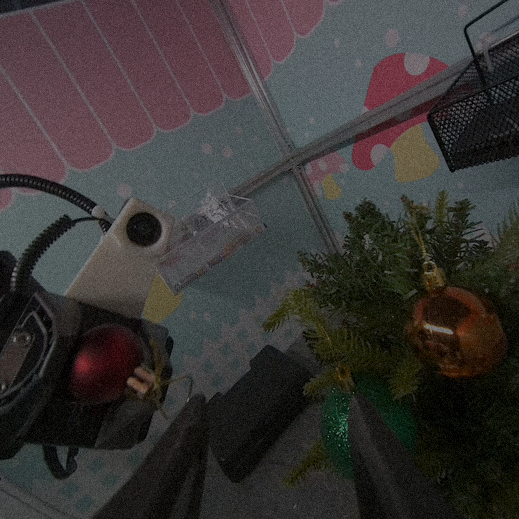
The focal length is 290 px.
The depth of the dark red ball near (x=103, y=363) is 4.3 inches.
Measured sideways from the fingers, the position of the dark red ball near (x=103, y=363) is 2.7 inches left.
